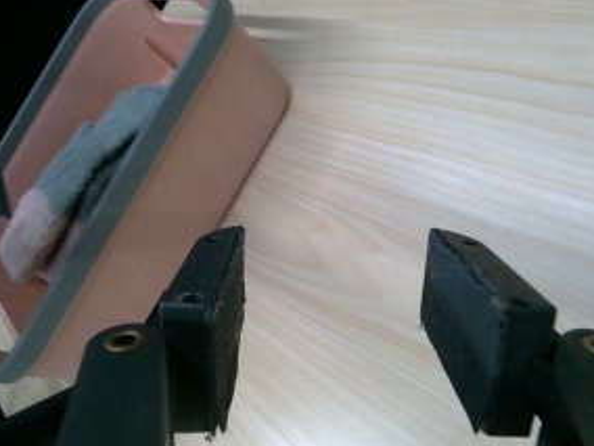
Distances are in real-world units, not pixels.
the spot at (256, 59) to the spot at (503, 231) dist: 17.8 centimetres
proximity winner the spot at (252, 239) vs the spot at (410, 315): The spot at (410, 315)
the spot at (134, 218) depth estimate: 25.8 centimetres
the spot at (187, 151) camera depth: 26.9 centimetres
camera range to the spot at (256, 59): 28.6 centimetres
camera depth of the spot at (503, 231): 20.9 centimetres
